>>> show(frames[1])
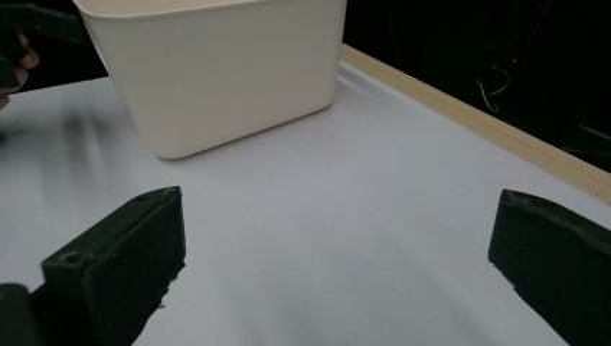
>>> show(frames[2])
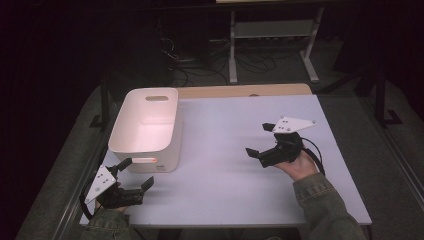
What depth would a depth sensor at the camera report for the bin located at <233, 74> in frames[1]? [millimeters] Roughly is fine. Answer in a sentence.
The distance from the camera to the bin located at <233, 74> in frames[1] is 303 millimetres.
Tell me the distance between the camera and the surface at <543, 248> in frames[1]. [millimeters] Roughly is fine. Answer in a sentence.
Measured from the camera, the surface at <543, 248> in frames[1] is 70 millimetres away.
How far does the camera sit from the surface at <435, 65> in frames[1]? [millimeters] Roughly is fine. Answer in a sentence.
Relative to the camera, the surface at <435, 65> in frames[1] sits at a depth of 1361 millimetres.
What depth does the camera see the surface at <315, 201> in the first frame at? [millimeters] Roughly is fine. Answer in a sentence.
The image puts the surface at <315, 201> in the first frame at a depth of 297 millimetres.
